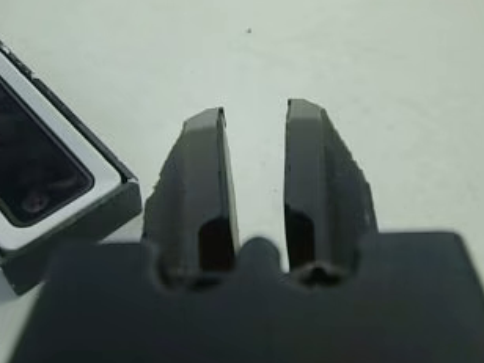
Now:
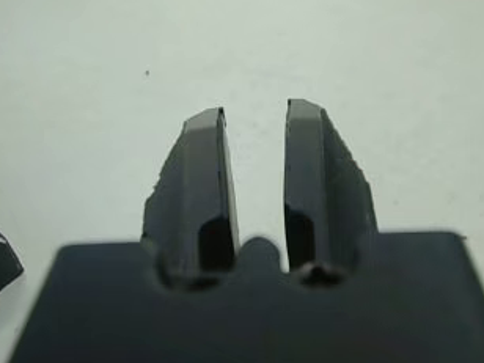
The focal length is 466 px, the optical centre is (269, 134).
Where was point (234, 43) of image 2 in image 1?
[335, 10]
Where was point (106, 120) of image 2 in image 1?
[212, 72]
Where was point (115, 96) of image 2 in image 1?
[220, 49]
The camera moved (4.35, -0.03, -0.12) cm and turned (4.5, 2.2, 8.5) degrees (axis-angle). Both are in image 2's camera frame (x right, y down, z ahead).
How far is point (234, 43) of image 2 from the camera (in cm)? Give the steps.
In image 1: (335, 10)
Lens distortion: small
Without the rotation = (335, 10) rotated by (-4.5, -2.2, -8.5) degrees = (300, 42)
Parallax in x = 300 − 234 = 66 px
Pixels from centre = 300 − 269 = 31 px
Depth = (focal length × move right − pixels from centre × move ahead) / parallax = (466 × 4.35 − 31 × (-0.12)) / 66 = (2027.1 − (-3.72)) / 66 = 2030.82 / 66 = 30.8 cm
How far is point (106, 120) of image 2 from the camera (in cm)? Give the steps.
In image 1: (212, 72)
Lens distortion: small
Without the rotation = (212, 72) rotated by (-4.5, -2.2, -8.5) degrees = (188, 119)
Parallax in x = 188 − 106 = 82 px
Pixels from centre = 188 − 269 = -81 px
Depth = (focal length × move right − pixels from centre × move ahead) / parallax = (466 × 4.35 − (-81) × (-0.12)) / 82 = (2027.1 − 9.72) / 82 = 2017.38 / 82 = 24.6 cm
